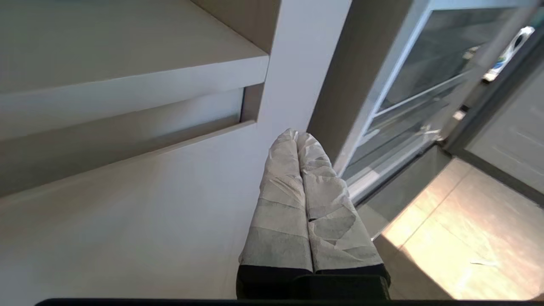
Operator: Now find how far the spot at (35,192) is from the spot at (507,264). (in mm) No need to be exact. Answer in JSON.
Robot: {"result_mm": 1855}
Operator: I need to know which of the spot at (485,158) and the spot at (35,192) is farther from the camera. Answer in JSON.
Robot: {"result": "spot at (485,158)"}
Operator: Find the distance between the spot at (80,240) and the camera. (in mm) No need to be exact. Answer in JSON.
Robot: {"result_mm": 148}
Operator: how far away is the spot at (68,253) from the camera in this shot
(in mm) No need to be exact. Answer in JSON.
Robot: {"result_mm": 148}
Operator: Identify the one closer to the camera: the spot at (346,126) or the spot at (424,281). Answer in JSON.
Robot: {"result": "spot at (346,126)"}
Operator: Estimate depth: the spot at (507,264). (in mm) No need to be exact. Answer in JSON.
Robot: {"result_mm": 1359}
Operator: What is the distance between the spot at (346,126) and the spot at (424,281), measured point to point, in mm? No need to be exact. Answer in JSON.
Robot: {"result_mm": 1312}
